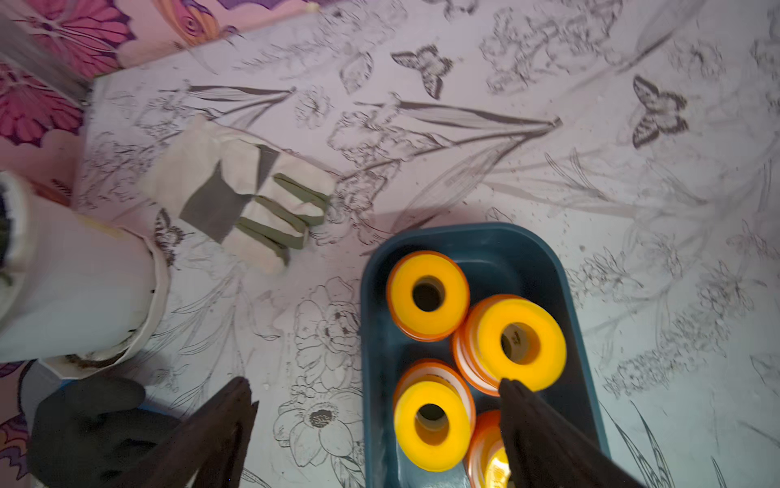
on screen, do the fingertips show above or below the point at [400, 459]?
Above.
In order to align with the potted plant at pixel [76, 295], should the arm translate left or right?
Left.
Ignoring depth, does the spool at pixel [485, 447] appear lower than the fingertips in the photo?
Yes.
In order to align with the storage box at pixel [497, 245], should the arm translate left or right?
Right.
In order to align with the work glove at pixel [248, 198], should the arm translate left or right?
Left.
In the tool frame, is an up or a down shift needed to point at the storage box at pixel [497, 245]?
Down.
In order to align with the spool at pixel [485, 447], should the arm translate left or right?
Right.
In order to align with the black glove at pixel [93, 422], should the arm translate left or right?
Left.
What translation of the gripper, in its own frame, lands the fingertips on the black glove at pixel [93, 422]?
Left: 292 mm, down: 195 mm, forward: 108 mm.
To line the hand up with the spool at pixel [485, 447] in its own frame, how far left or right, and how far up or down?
Right: 86 mm, down: 151 mm.
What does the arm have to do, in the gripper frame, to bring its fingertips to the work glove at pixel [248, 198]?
Left: 166 mm, down: 27 mm, forward: 272 mm.
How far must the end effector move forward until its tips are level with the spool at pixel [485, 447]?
~63 mm.
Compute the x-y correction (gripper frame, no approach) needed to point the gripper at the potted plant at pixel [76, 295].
Left: 280 mm, down: 70 mm.
